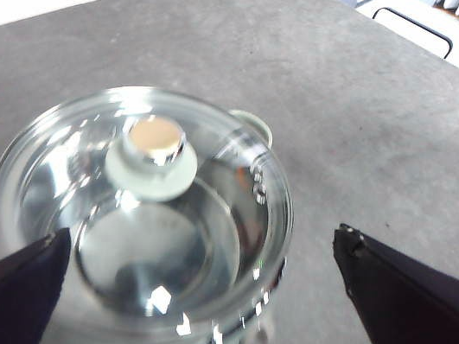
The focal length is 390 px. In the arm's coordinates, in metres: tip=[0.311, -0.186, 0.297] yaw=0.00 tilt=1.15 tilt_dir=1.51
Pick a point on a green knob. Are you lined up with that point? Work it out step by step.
Green knob: pixel (150, 155)
Where the gripper would land if lowered straight down: below the picture
Error right in the picture ≈ -0.027 m
Error up in the picture ≈ 0.127 m
Picture right, in the arm's axes = (cos(yaw), sin(yaw)) = (cos(0.00), sin(0.00)) = (1.000, 0.000)
Picture up, in the arm's axes = (-sin(yaw), cos(yaw)) = (0.000, 1.000)
Move = error right × picture right + error up × picture up = -0.027 × (1.000, 0.000) + 0.127 × (0.000, 1.000) = (-0.027, 0.127) m
Target = tip + move = (0.311, -0.186) + (-0.027, 0.127) = (0.284, -0.059) m
Length of the move = √((-0.027)² + 0.127²) = 0.130 m
Lined up (within 0.02 m)? 0.130 ≥ 0.02, so no
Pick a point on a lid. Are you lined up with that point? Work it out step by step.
Lid: pixel (77, 177)
Where the gripper would land if lowered straight down: below the picture
Error right in the picture ≈ -0.102 m
Error up in the picture ≈ 0.188 m
Picture right, in the arm's axes = (cos(yaw), sin(yaw)) = (cos(0.00), sin(0.00)) = (1.000, 0.000)
Picture up, in the arm's axes = (-sin(yaw), cos(yaw)) = (0.000, 1.000)
Move = error right × picture right + error up × picture up = -0.102 × (1.000, 0.000) + 0.188 × (0.000, 1.000) = (-0.102, 0.188) m
Target = tip + move = (0.311, -0.186) + (-0.102, 0.188) = (0.209, 0.002) m
Length of the move = √((-0.102)² + 0.188²) = 0.214 m
Lined up (within 0.02 m)? 0.214 ≥ 0.02, so no
